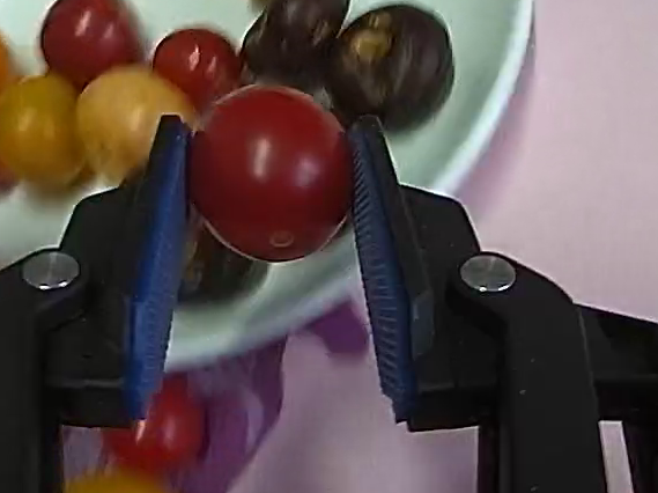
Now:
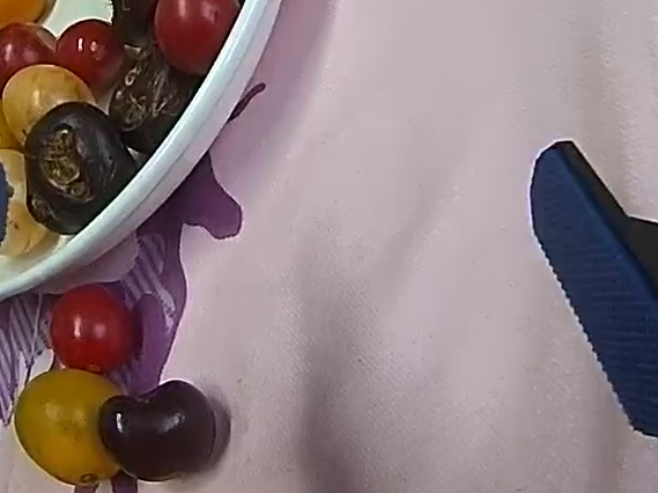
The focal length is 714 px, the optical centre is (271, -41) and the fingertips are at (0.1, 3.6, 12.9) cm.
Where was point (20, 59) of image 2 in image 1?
[99, 40]
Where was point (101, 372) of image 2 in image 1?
[160, 473]
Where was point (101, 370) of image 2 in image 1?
[160, 472]
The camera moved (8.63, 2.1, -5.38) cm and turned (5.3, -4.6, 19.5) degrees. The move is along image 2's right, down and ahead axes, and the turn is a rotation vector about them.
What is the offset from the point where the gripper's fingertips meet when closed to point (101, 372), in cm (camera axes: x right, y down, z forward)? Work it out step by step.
In image 1: (160, 473)
Lens distortion: too large to triangulate
Depth by eye ≈ 19.5 cm
Right of the camera ≈ -5.4 cm
Down from the camera ≈ 13.1 cm
From the fingertips = (right, down, depth) - fingertips = (-5.4, 13.1, 19.5) - (0.1, 3.6, 12.9) = (-5.5, 9.5, 6.6) cm
Would the fingertips close on that exact spot? no
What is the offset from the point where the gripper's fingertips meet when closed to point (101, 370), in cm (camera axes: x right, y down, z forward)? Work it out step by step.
In image 1: (160, 472)
Lens distortion: too large to triangulate
Depth by eye ≈ 19.5 cm
Right of the camera ≈ -5.4 cm
Down from the camera ≈ 13.1 cm
From the fingertips = (right, down, depth) - fingertips = (-5.4, 13.1, 19.5) - (0.1, 3.6, 12.9) = (-5.5, 9.5, 6.6) cm
Would the fingertips close on that exact spot? no
